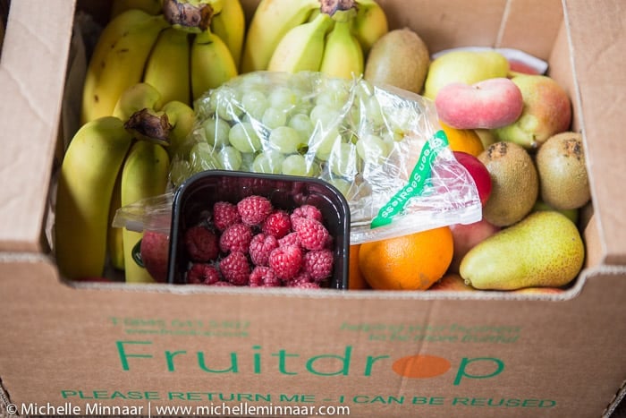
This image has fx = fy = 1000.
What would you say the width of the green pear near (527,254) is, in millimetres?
About 52 millimeters.
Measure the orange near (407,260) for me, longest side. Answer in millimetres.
About 74 millimeters.
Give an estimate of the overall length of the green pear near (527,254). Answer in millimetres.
About 100 millimeters.
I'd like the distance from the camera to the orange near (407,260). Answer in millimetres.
About 768 millimeters.
